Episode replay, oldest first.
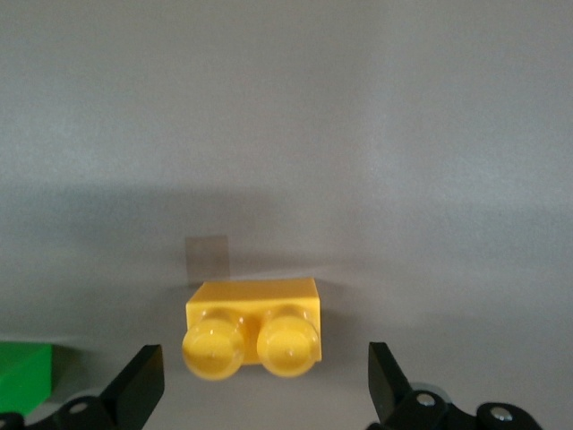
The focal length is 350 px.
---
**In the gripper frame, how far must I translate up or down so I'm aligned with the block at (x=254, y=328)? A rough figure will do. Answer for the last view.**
up by 0.01 m

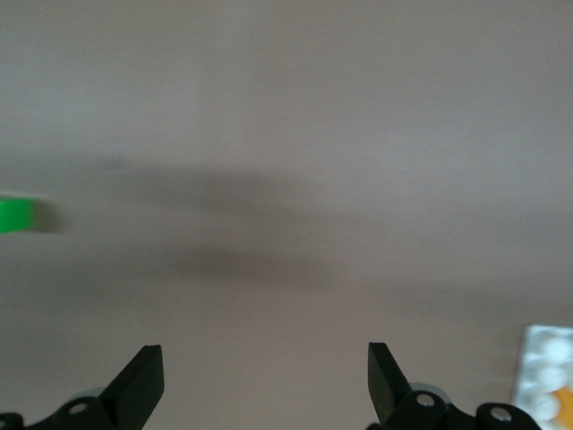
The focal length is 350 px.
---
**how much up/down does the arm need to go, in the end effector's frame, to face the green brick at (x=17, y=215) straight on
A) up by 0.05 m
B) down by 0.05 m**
A

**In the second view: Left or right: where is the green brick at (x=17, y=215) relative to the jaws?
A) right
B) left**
B

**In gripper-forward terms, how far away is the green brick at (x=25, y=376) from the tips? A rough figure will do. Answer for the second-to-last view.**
0.01 m

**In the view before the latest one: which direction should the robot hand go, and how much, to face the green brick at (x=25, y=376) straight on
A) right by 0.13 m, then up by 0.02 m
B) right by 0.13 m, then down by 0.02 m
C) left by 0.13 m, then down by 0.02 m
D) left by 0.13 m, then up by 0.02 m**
C

